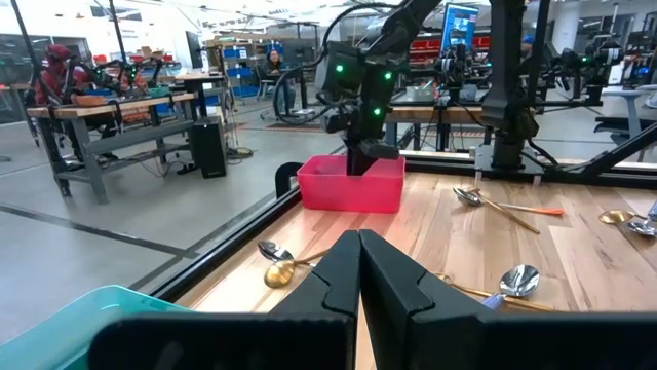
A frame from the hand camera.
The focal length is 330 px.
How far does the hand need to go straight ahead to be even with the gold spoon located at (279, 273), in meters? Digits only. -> 0.246
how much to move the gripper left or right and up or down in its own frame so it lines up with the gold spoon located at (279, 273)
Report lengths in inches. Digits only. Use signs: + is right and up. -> (-2.9, -7.1)
